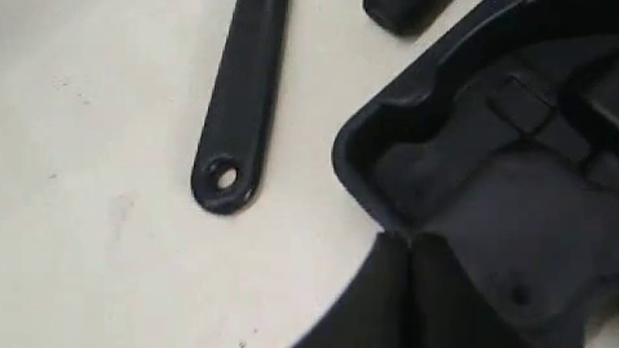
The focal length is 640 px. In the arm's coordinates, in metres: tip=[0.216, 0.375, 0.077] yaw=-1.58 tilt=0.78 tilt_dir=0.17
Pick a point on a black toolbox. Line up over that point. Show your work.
Black toolbox: pixel (358, 146)
Spot straight below the gripper: (438, 339)
Error right in the picture ≈ -0.024 m
Error up in the picture ≈ 0.059 m
Picture right, in the arm's axes = (cos(yaw), sin(yaw)) = (cos(-1.58), sin(-1.58)) = (-0.009, -1.000)
Picture up, in the arm's axes = (-sin(yaw), cos(yaw)) = (1.000, -0.009)
Move = error right × picture right + error up × picture up = -0.024 × (-0.009, -1.000) + 0.059 × (1.000, -0.009) = (0.059, 0.023) m
Goal = tip + move = (0.216, 0.375) + (0.059, 0.023) = (0.275, 0.398) m
Length of the move = √(0.059² + 0.023²) = 0.063 m
Lined up before moving (within 0.02 m)? 0.063 ≥ 0.02, so no
